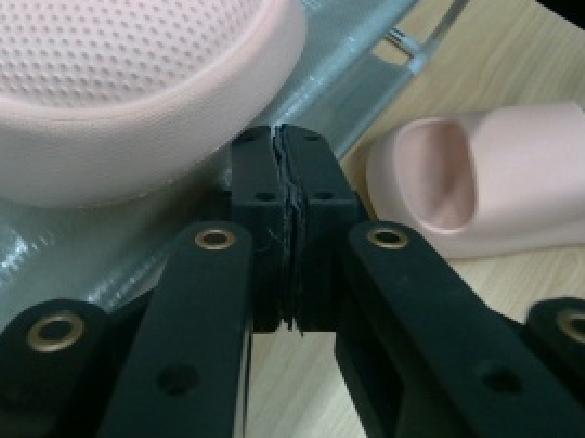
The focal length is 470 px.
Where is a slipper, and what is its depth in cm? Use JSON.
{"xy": [514, 178], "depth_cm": 28.7}
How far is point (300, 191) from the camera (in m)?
0.09
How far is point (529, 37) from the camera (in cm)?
43.5
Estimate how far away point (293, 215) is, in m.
0.09
